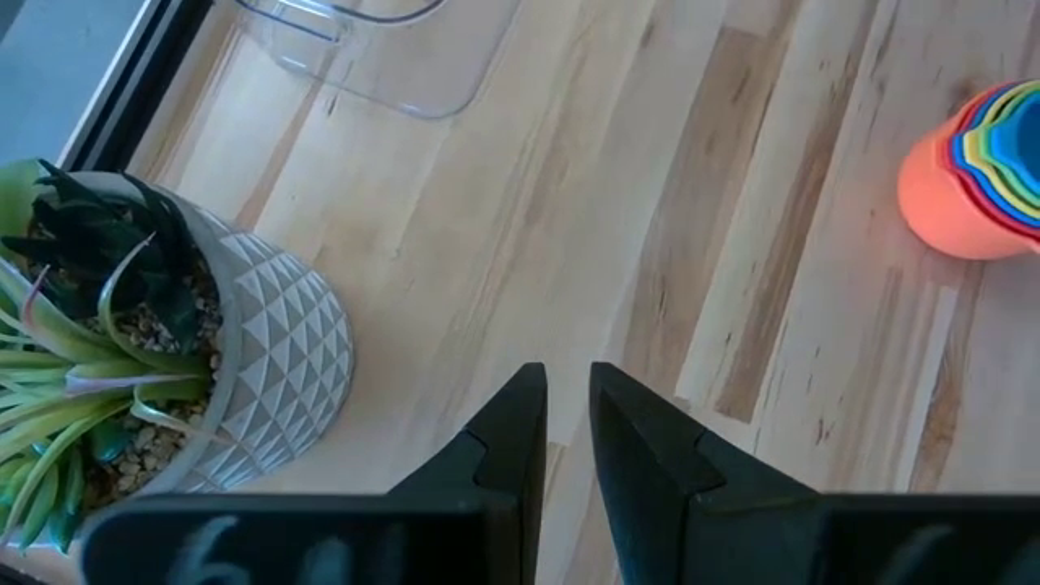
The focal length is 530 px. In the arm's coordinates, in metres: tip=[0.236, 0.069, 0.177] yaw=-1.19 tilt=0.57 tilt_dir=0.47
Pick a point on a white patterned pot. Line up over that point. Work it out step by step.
White patterned pot: at (283, 338)
Where the gripper would land: (563, 403)
Gap right in the picture: about -0.113 m
Gap up in the picture: about 0.024 m
Picture right, in the arm's axes = (cos(yaw), sin(yaw)) = (cos(-1.19), sin(-1.19)) = (0.372, -0.928)
Picture up, in the arm's axes = (-sin(yaw), cos(yaw)) = (0.928, 0.372)
Move = gap right * picture right + gap up * picture up = -0.113 * (0.372, -0.928) + 0.024 * (0.928, 0.372) = (-0.020, 0.114) m
Target = tip + move = (0.236, 0.069) + (-0.020, 0.114) = (0.216, 0.183) m
Length of the move = sqrt((-0.020)^2 + 0.114^2) = 0.116 m
Lined up to begin with (within 0.02 m)? 0.116 >= 0.02, so no
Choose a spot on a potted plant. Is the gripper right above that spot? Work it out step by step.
Potted plant: at (179, 355)
Where the gripper would land: (563, 403)
Gap right in the picture: about -0.129 m
Gap up in the picture: about 0.013 m
Picture right, in the arm's axes = (cos(yaw), sin(yaw)) = (cos(-1.19), sin(-1.19)) = (0.372, -0.928)
Picture up, in the arm's axes = (-sin(yaw), cos(yaw)) = (0.928, 0.372)
Move = gap right * picture right + gap up * picture up = -0.129 * (0.372, -0.928) + 0.013 * (0.928, 0.372) = (-0.036, 0.125) m
Target = tip + move = (0.236, 0.069) + (-0.036, 0.125) = (0.200, 0.194) m
Length of the move = sqrt((-0.036)^2 + 0.125^2) = 0.130 m
Lined up (within 0.02 m)? 0.130 >= 0.02, so no
